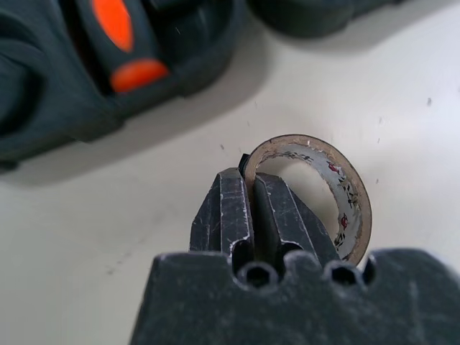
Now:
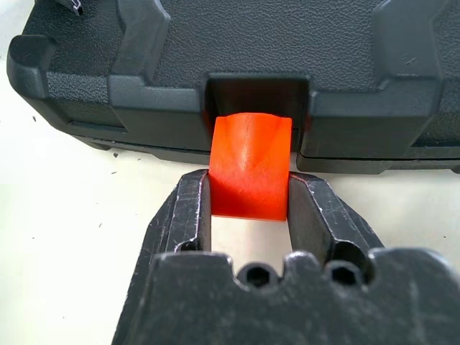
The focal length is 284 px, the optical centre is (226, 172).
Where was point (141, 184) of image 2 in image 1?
out of view
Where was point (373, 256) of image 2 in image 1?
on the gripper
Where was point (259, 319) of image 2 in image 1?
on the gripper
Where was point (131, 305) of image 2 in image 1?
on the gripper
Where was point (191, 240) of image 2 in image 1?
on the gripper
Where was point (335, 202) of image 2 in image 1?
on the gripper
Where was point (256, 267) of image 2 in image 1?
on the gripper
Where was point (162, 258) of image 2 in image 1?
on the gripper
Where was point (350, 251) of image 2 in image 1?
on the gripper
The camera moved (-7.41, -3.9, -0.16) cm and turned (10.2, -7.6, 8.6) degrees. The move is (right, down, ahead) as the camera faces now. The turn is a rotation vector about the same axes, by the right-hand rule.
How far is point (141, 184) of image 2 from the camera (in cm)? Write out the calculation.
In image 1: out of view, so can't triangulate
Estimated depth ≈ 14.8 cm
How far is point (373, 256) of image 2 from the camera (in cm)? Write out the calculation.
In image 1: it moves with the camera, so can't triangulate
Estimated depth ≈ 5.7 cm
